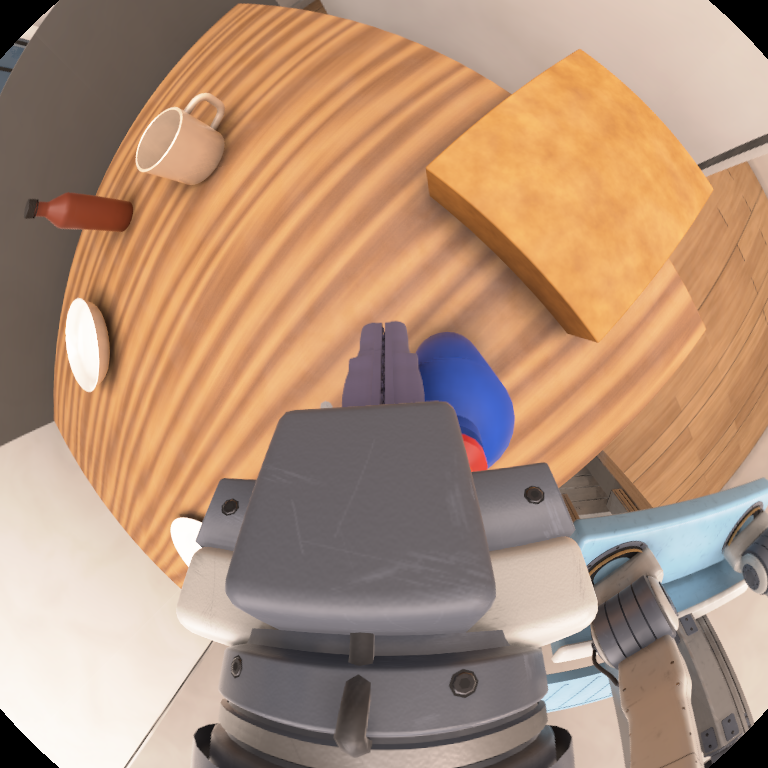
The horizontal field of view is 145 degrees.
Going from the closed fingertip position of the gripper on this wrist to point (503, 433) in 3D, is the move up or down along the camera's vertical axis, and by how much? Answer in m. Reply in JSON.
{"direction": "down", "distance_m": 0.052}

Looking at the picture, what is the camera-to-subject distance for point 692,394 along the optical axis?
42.90 inches

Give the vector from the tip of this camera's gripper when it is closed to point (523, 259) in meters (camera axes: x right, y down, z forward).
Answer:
(0.111, -0.073, 0.044)

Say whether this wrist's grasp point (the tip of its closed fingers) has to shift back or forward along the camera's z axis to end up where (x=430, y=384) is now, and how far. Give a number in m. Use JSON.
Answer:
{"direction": "back", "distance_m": 0.022}

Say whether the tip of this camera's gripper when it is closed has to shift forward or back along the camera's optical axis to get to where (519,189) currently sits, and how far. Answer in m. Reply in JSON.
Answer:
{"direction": "forward", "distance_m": 0.019}

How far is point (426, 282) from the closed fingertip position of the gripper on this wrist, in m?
0.147

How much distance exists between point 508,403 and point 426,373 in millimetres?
45

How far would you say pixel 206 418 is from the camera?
387 mm

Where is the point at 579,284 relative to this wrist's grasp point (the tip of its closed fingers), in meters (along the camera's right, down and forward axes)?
(0.154, -0.052, 0.030)

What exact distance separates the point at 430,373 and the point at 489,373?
30 mm

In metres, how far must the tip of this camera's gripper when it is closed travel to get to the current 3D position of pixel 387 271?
0.151

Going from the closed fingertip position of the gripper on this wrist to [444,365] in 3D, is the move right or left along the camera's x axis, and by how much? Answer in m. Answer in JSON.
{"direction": "right", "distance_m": 0.029}

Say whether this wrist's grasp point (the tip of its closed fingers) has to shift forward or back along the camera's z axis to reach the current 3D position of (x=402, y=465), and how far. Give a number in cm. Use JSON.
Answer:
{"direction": "back", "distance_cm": 12.7}

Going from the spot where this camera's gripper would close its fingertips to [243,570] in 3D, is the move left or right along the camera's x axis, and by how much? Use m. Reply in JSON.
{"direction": "left", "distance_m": 0.017}

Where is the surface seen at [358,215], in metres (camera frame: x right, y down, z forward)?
(-0.026, -0.174, 0.279)

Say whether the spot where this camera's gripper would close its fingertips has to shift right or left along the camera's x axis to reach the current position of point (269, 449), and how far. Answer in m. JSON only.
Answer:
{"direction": "left", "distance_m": 0.019}

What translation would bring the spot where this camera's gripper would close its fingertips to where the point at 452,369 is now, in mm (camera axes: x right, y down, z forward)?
(33, 20, -21)

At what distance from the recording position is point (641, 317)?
0.806 feet

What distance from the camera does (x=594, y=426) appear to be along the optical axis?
0.288 metres

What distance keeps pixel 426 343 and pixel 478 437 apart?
0.143m
